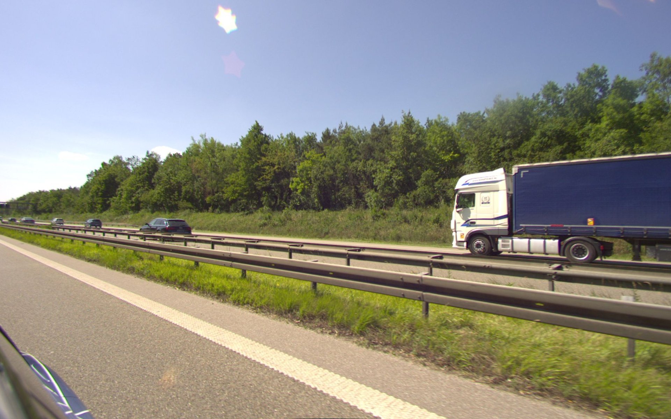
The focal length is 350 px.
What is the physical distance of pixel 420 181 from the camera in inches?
1362

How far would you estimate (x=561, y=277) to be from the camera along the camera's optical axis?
17.0ft

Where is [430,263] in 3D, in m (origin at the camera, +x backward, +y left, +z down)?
(-6.91, -1.99, 1.07)

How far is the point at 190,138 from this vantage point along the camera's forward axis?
58.3m

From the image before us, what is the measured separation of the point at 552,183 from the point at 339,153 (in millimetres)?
32303

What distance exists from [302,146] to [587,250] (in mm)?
45422

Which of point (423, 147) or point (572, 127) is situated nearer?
point (572, 127)

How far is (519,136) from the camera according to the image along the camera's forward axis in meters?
35.3

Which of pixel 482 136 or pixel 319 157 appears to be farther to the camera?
pixel 319 157

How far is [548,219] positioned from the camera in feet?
46.5

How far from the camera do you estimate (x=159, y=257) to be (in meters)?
10.6

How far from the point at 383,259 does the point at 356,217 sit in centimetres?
2737

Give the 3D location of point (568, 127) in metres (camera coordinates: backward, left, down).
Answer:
(-30.39, -20.80, -6.84)

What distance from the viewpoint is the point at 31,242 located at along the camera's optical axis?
18.7 metres

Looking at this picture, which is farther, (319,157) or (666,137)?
(319,157)

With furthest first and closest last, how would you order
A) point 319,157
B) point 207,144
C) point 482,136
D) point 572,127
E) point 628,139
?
point 207,144 > point 319,157 > point 482,136 > point 572,127 > point 628,139

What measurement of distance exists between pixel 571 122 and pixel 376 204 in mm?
18674

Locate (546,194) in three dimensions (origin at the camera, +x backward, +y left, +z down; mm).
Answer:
(-14347, -8891, -543)

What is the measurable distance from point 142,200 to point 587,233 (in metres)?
78.2

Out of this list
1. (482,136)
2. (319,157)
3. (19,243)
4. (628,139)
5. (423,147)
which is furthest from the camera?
(319,157)

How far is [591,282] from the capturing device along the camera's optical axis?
5166 millimetres

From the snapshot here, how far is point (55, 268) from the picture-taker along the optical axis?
987cm

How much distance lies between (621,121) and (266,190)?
3997 cm
